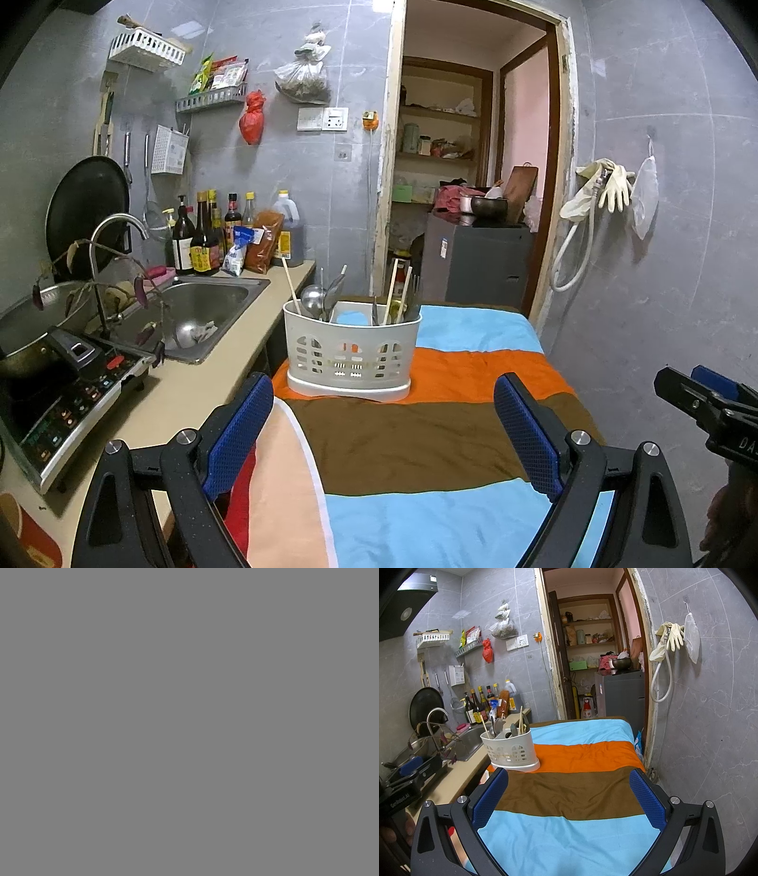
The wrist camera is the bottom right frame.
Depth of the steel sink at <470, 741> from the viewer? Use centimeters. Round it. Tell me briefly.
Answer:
Approximately 89 cm.
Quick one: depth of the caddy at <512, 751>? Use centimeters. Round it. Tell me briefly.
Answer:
That's 41 cm.
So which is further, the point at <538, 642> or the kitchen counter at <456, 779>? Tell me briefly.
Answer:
Looks like the point at <538, 642>.
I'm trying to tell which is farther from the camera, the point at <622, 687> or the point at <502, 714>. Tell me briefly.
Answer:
Probably the point at <622, 687>.
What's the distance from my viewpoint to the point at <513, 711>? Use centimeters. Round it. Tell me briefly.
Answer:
About 100 cm.
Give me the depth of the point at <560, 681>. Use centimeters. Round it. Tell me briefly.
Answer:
About 102 cm.
